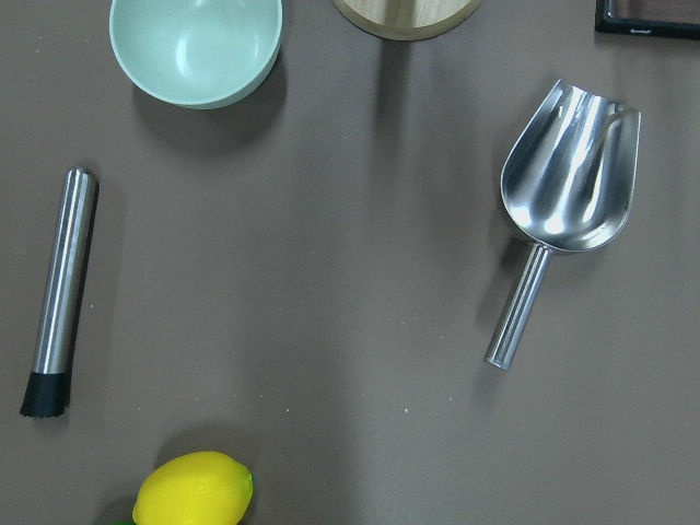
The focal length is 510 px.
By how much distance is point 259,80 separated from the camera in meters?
0.399

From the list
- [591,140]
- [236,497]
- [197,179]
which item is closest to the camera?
[236,497]

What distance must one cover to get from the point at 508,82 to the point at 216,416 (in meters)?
0.371

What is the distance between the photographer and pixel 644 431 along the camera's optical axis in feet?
1.317

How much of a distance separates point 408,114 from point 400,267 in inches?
5.13

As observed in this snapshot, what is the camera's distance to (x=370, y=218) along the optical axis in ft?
1.393

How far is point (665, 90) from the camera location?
418 millimetres

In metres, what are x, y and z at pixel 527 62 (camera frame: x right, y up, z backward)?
(0.149, 0.167, -0.426)

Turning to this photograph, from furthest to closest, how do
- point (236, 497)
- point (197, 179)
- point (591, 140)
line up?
1. point (197, 179)
2. point (591, 140)
3. point (236, 497)

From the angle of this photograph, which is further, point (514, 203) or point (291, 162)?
point (291, 162)

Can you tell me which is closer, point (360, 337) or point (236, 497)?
point (236, 497)

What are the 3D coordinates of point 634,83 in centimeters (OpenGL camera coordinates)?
(23.6, 14.7, -42.0)

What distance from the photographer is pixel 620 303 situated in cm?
40.9

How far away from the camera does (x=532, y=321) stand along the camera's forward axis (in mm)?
412

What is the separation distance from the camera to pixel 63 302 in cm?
41.7

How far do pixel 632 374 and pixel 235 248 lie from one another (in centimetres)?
34.0

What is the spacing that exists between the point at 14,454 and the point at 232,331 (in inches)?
8.45

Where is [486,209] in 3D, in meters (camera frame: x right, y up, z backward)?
(0.112, 0.043, -0.420)

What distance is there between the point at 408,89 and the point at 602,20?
0.546ft

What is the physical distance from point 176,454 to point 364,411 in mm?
161

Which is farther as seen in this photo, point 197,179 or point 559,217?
point 197,179

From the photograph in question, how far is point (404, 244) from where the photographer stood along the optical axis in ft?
1.383

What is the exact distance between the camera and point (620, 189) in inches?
15.08
